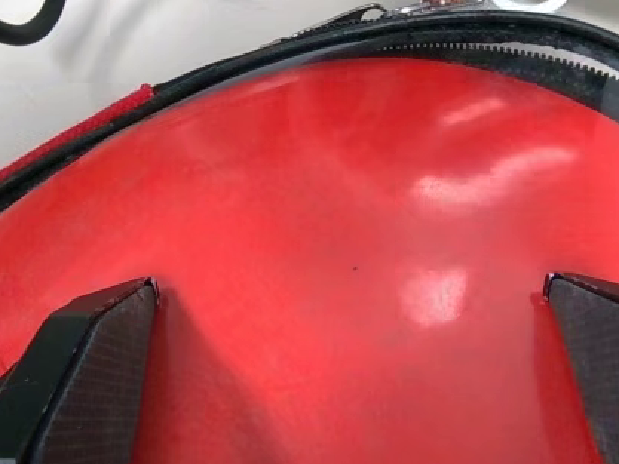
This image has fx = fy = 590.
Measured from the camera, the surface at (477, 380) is 97 mm away.
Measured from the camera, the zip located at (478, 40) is 126 mm away.
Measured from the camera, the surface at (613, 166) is 114 mm away.
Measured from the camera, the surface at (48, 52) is 167 mm away.
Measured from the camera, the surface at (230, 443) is 91 mm away.
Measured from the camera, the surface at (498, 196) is 113 mm away.
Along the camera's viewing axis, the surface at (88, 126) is 122 mm out.
